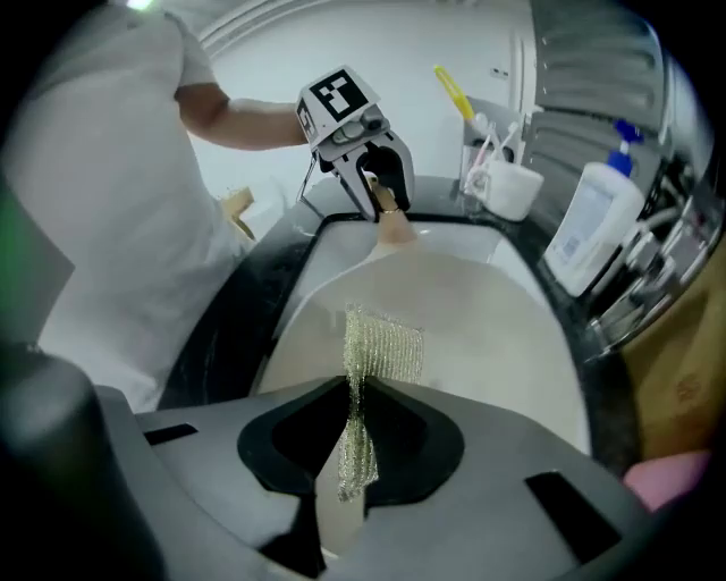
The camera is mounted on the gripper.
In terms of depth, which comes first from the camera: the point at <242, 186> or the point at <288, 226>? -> point at <288, 226>
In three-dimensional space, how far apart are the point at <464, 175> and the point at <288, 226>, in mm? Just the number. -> 405
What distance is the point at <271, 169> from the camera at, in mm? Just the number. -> 1489
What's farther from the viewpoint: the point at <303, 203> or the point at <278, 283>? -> point at <303, 203>
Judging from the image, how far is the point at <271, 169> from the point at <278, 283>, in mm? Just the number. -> 2028
